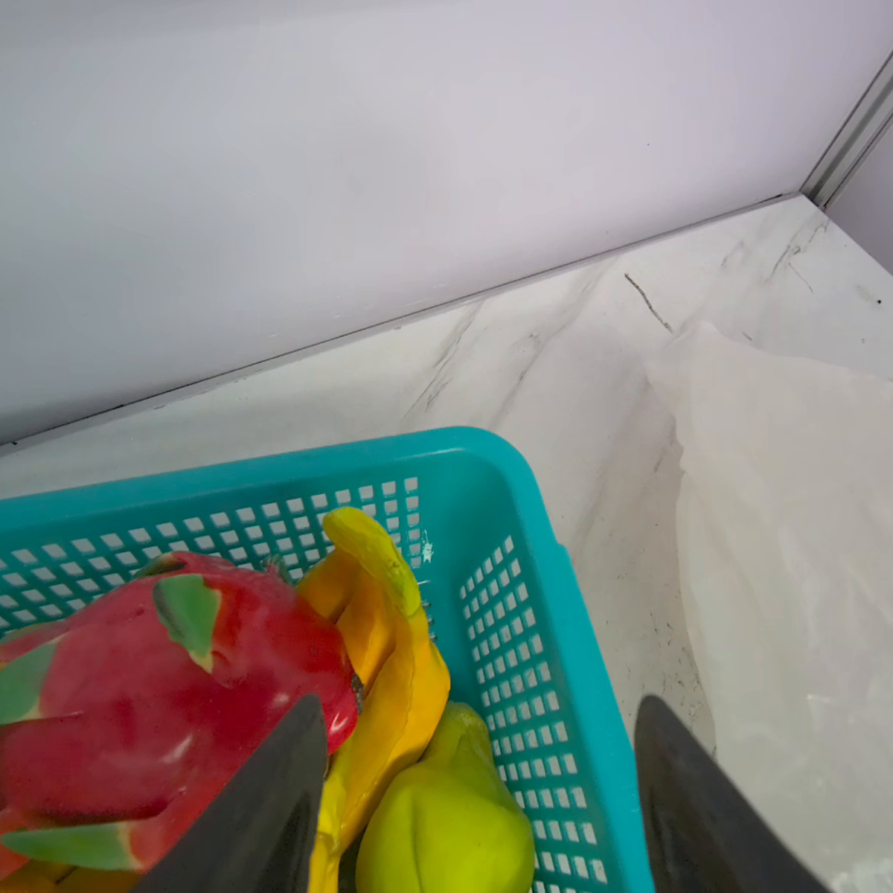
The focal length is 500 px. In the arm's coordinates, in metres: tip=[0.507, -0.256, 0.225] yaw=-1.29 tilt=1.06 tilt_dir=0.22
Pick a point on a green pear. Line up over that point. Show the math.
Green pear: pixel (450, 832)
Going straight down, the gripper lands at: (444, 768)
Offset right in the image ≈ 0.003 m
Offset up in the image ≈ -0.020 m
Image right, in the arm's axes = (cos(yaw), sin(yaw)) = (cos(-1.29), sin(-1.29)) = (0.277, -0.961)
Image up, in the arm's axes = (-sin(yaw), cos(yaw)) = (0.961, 0.277)
Move = offset right × image right + offset up × image up = 0.003 × (0.277, -0.961) + (-0.020) × (0.961, 0.277) = (-0.018, -0.008) m
Goal = tip + move = (0.507, -0.256) + (-0.018, -0.008) = (0.489, -0.264) m
Length of the move = √((-0.018)² + (-0.008)²) = 0.01970 m
Lined up before the move (within 0.02 m)? 0.01970 < 0.02, so yes
